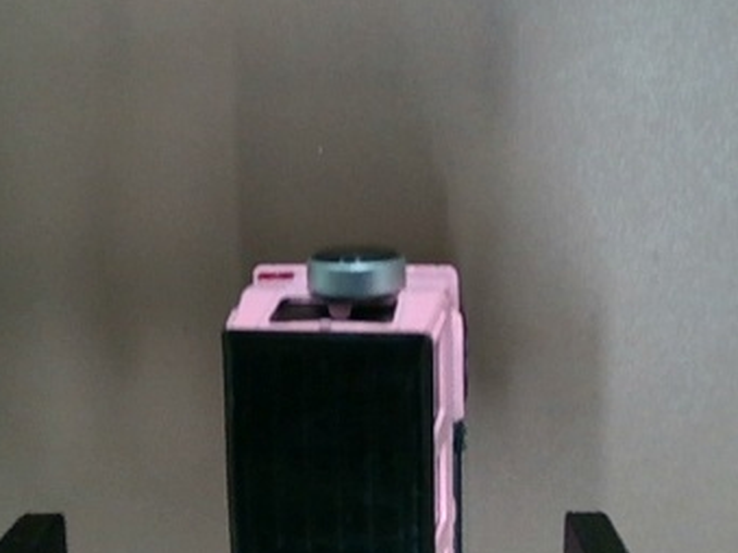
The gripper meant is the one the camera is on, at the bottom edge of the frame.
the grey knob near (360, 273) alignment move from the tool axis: Right: 0.8 cm and up: 4.8 cm
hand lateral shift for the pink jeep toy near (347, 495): Right: 0.6 cm
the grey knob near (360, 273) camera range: 17.4 cm
